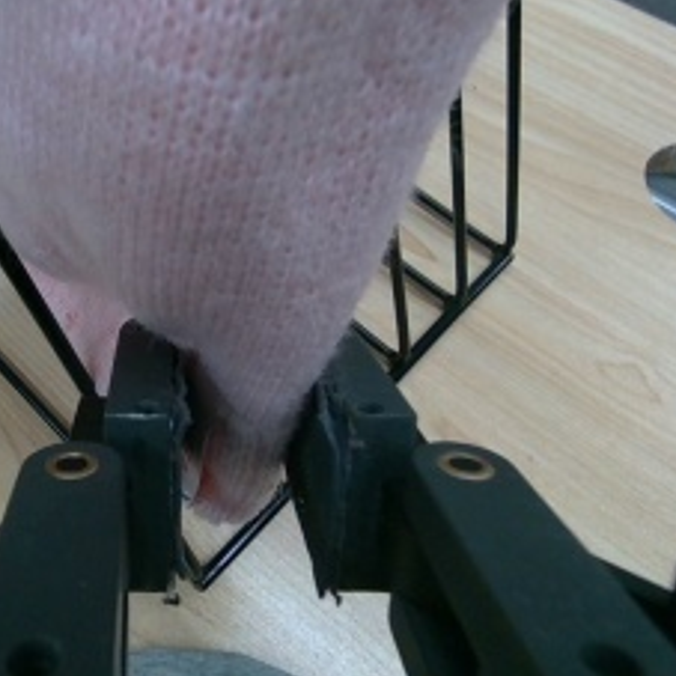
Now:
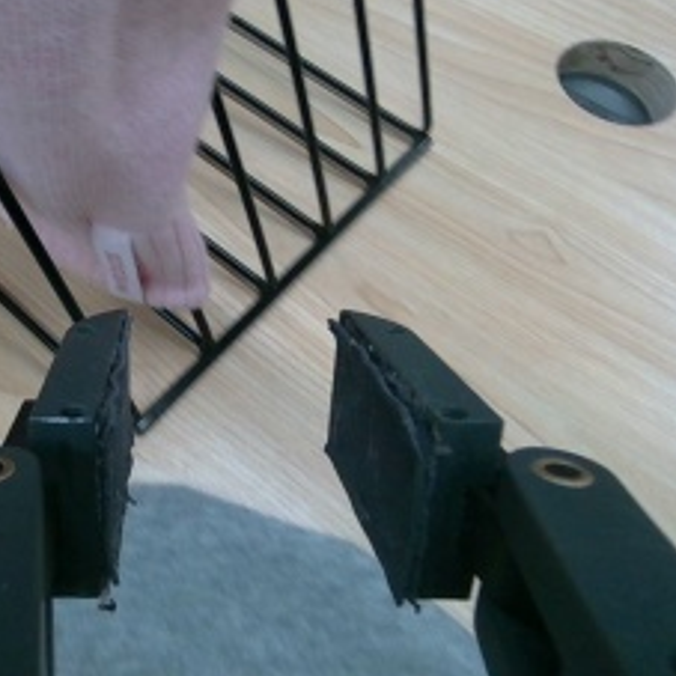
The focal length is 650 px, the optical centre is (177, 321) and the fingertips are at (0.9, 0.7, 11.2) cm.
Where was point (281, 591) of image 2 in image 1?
out of view
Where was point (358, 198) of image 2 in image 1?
[435, 319]
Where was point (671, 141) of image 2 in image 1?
out of view
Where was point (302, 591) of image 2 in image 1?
out of view
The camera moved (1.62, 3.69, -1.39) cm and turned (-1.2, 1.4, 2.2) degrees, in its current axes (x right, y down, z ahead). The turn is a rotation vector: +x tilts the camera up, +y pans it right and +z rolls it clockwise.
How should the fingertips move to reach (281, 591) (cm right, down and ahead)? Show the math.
Match in image 1: out of view, so can't triangulate
Depth by eye ~ 17.1 cm
Right of the camera = (x - centre x) * depth / focal length = (281 - 177) * 17.1 / 650 = 2.7 cm
Down from the camera = (y - centre y) * depth / focal length = (591 - 321) * 17.1 / 650 = 7.1 cm
Offset = (right, down, depth) - fingertips = (2.7, 7.1, 17.1) - (0.9, 0.7, 11.2) = (1.8, 6.4, 5.9) cm
Is that point where the fingertips would close? no
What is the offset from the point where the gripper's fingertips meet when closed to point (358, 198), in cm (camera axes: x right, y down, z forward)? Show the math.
Match in image 1: (435, 319)
Lens distortion: small
Without the rotation = (435, 319) rotated by (1.2, -1.4, -2.2) degrees = (416, 296)
Shift in y = 296 - 198 = 98 px
Pixels from centre = 296 - 321 = -25 px
Depth = (focal length * move down - pixels from centre * move ahead) / shift = (650 * 3.69 - (-25) * (-1.39)) / 98 = (2398.5 - 34.75) / 98 = 2363.75 / 98 = 24.1 cm
Right of the camera = (x - centre x) * depth / focal length = (358 - 177) * 24.1 / 650 = 6.7 cm
Down from the camera = (y - centre y) * depth / focal length = (198 - 321) * 24.1 / 650 = -4.6 cm
Offset = (right, down, depth) - fingertips = (6.7, -4.6, 24.1) - (0.9, 0.7, 11.2) = (5.8, -5.3, 12.9) cm
Is that point where the fingertips would close? no
